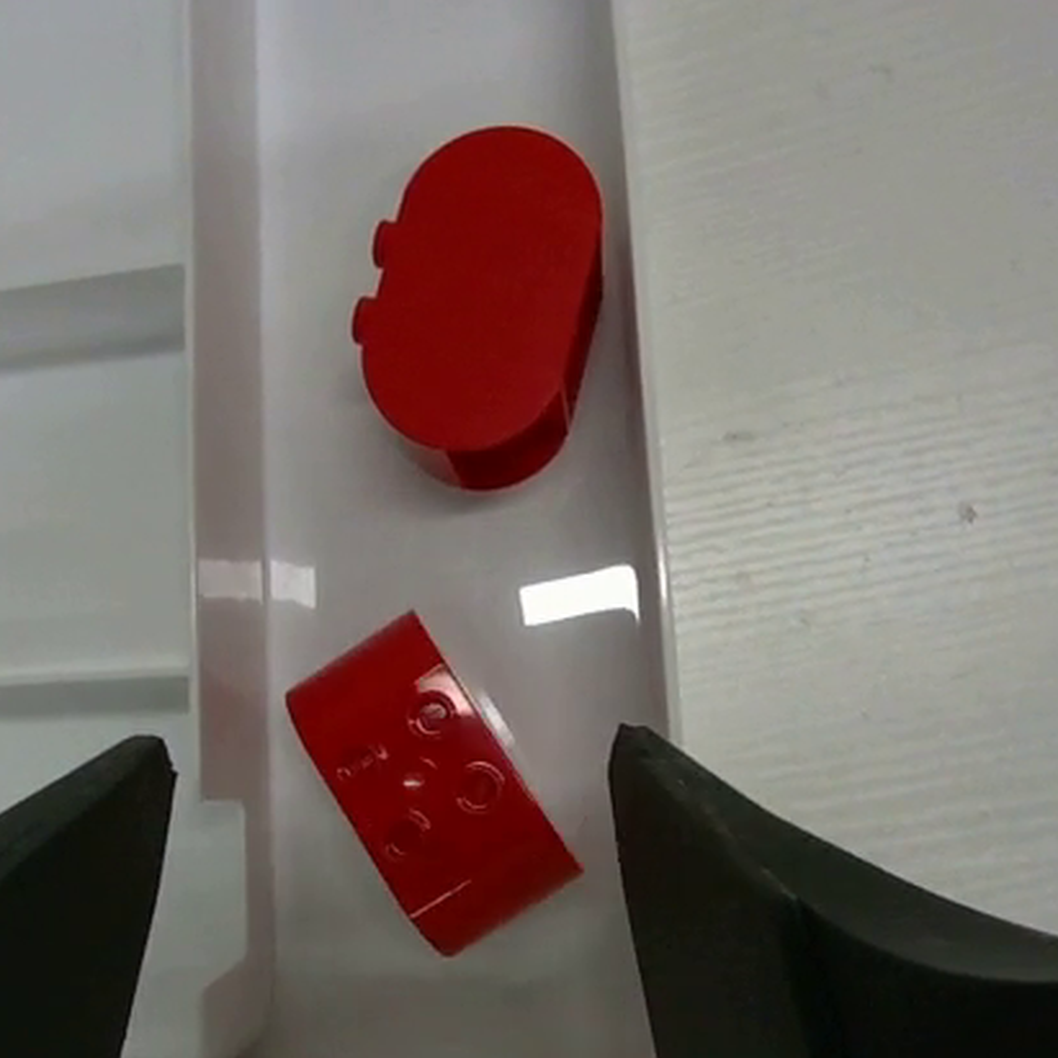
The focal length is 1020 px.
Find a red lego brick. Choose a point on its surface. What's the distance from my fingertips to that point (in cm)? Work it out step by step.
Where the fingertips would meet: pixel (388, 754), depth ≈ 14.9 cm
Red lego brick: pixel (433, 796), depth ≈ 18.9 cm
Ahead = object depth − fingertip depth = 18.9 − 14.9 = 4.0 cm
Right of the fingertips ≈ 0.7 cm
Down from the fingertips ≈ 1.3 cm
Distance = √(ahead² + right² + down²) = √(4.0² + 0.7² + 1.3²) = 4.3 cm
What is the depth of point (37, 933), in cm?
10.2
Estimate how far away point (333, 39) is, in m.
0.23
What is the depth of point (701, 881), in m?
0.10
